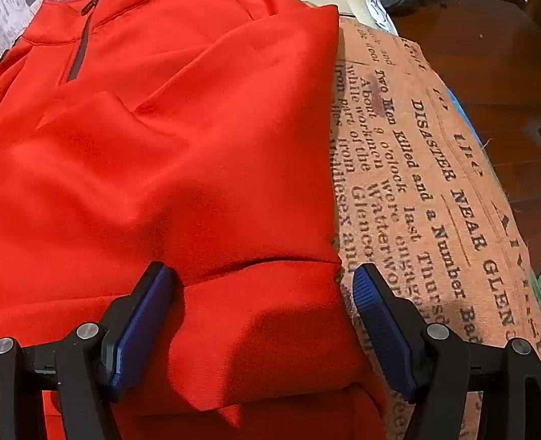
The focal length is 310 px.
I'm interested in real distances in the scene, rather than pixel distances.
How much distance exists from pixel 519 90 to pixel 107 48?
1323 mm

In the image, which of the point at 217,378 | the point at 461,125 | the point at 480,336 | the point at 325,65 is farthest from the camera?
the point at 461,125

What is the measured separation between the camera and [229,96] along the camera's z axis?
0.135m

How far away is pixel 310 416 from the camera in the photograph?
0.084 metres

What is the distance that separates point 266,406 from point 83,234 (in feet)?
0.317

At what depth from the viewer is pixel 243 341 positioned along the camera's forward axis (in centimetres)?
8.8

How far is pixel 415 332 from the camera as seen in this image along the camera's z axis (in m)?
0.074

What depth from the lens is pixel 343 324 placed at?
0.099m

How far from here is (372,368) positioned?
0.309ft

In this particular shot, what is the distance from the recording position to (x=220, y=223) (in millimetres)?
109

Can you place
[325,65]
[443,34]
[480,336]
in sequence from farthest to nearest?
1. [443,34]
2. [325,65]
3. [480,336]

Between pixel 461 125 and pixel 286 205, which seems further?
pixel 461 125

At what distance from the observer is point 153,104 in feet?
0.497

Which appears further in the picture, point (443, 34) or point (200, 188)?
point (443, 34)

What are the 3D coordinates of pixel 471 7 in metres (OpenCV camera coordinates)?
(1.042, -1.033, 1.050)

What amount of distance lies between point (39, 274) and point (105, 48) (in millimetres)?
170

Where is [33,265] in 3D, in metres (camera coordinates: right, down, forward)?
(-0.106, 0.023, 0.109)

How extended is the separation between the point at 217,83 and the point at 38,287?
128 mm

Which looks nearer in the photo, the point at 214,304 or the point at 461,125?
the point at 214,304

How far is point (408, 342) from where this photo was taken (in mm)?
71

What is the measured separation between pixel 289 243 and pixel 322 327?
31mm

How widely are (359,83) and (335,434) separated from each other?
0.613 feet

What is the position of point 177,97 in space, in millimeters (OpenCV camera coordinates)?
(-49, -63, 149)
